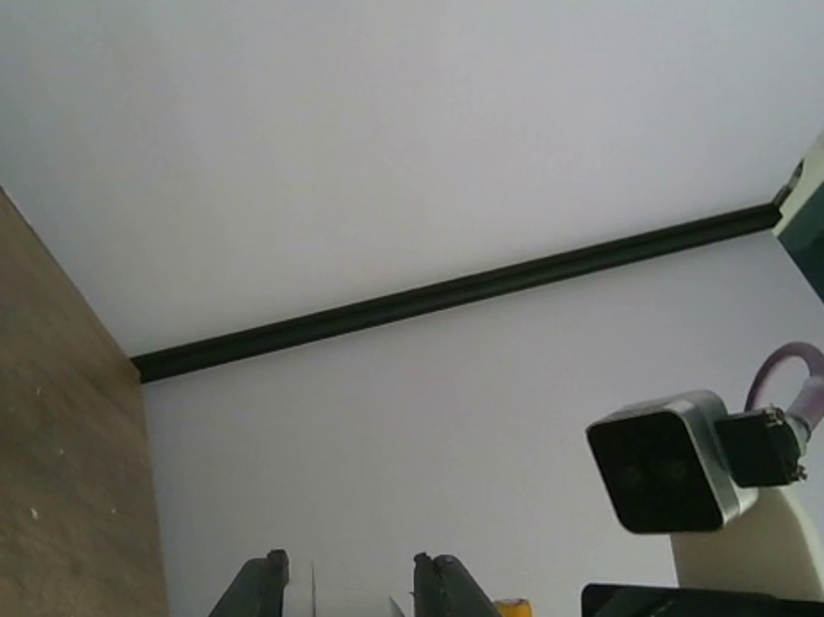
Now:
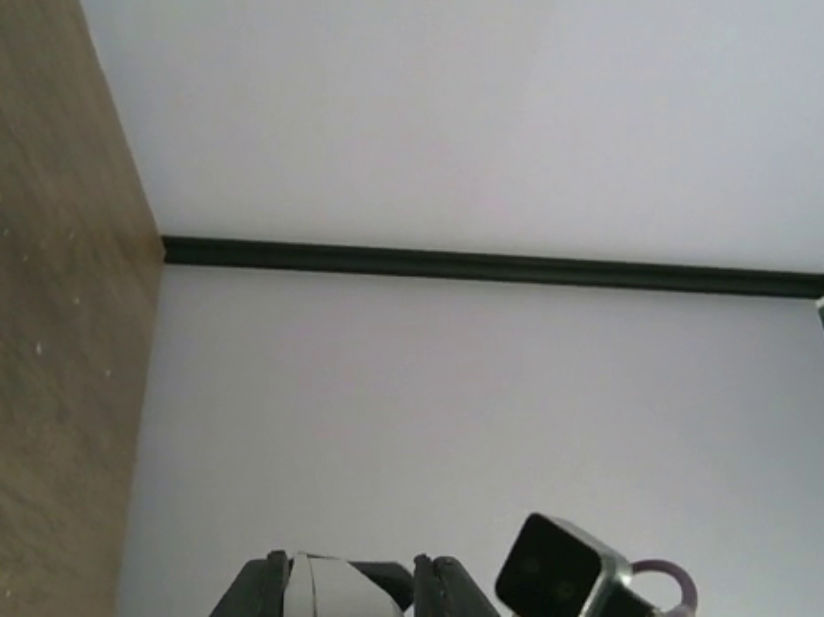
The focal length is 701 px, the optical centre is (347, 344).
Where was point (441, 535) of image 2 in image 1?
[487, 568]
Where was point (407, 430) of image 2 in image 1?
[422, 474]
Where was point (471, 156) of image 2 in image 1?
[401, 196]
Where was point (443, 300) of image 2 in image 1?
[419, 337]
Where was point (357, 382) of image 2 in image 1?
[360, 442]
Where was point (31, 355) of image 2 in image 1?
[28, 522]
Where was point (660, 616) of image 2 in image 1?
moved
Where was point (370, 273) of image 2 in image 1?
[341, 333]
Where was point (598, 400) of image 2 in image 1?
[597, 388]
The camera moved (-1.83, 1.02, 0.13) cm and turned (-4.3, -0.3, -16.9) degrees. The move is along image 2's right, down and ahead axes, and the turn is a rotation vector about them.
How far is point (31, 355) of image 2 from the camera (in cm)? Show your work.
Same point in image 1: (28, 522)
Lens distortion: small
Without the rotation = (28, 522) rotated by (4.3, 0.3, 16.9) degrees = (6, 370)
Shift in x = 6 - 31 = -25 px
Pixels from centre = 6 - 347 = -341 px
Depth = (focal length · move right - pixels from centre · move ahead) / shift = (701 · (-1.83) - (-341) · 0.13) / (-25) = (-1282.83 - (-44.33)) / (-25) = -1238.5 / (-25) = 49.5 cm
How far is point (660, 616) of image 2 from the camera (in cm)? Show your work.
Same point in image 1: it moved, so can't triangulate
Depth ≈ 27.5 cm
